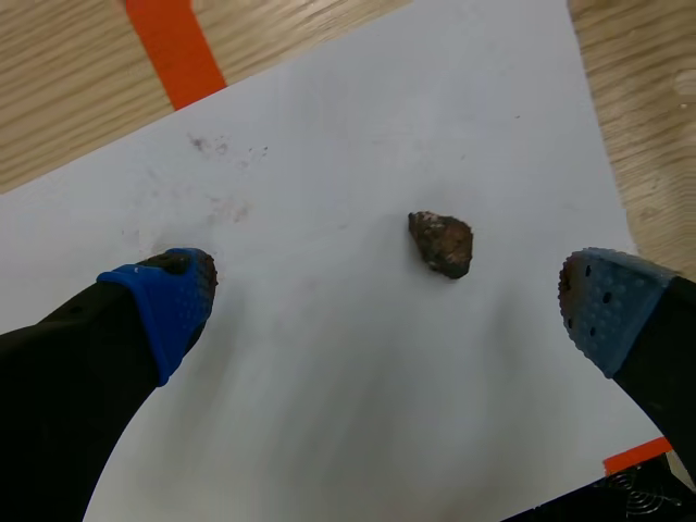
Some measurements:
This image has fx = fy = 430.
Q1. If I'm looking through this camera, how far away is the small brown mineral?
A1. 13.9 centimeters.

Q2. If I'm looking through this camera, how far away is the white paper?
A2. 16.7 centimeters.

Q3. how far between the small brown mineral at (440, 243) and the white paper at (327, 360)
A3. 6.5 centimeters.

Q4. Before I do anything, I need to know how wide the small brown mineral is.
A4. 1.9 centimeters.

